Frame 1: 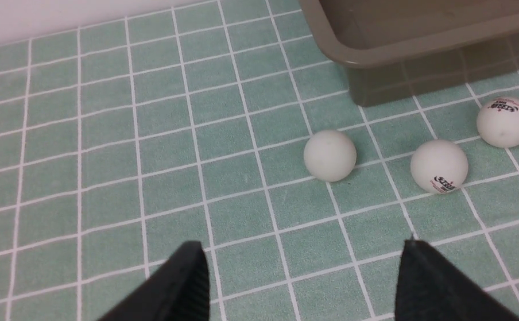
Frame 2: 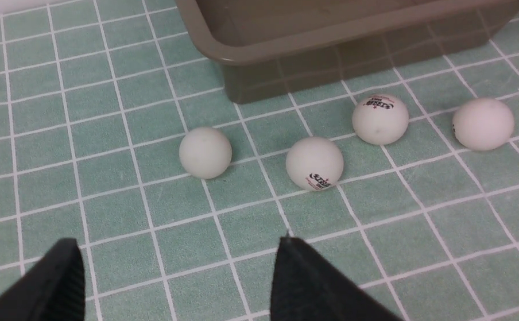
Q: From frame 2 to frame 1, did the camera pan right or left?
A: Left
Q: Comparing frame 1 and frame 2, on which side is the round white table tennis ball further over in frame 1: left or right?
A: Right
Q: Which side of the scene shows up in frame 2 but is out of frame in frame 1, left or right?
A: Right
